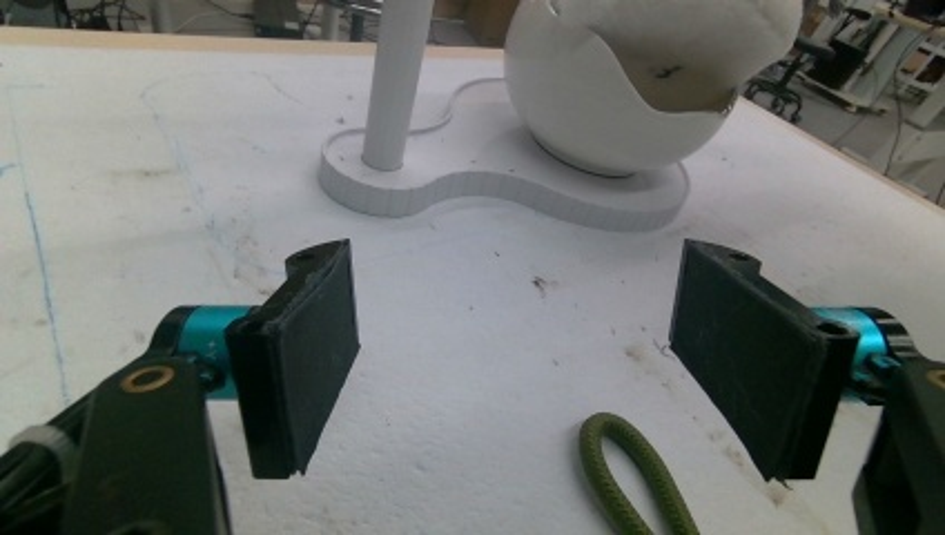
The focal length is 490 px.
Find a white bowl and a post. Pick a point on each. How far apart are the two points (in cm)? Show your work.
White bowl: pixel (596, 125), depth: about 25.1 cm
Post: pixel (395, 110), depth: about 21.8 cm
Offset in the image plane: about 9.9 cm
Depth offset = 25.1 - 21.8 = 3.3 cm
Total distance = sqrt(offset in the image plane^2 + depth offset^2) = sqrt(9.9^2 + 3.3^2) = 10.4 cm
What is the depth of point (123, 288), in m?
0.163
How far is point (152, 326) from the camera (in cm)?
15.5
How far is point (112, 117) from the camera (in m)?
0.229
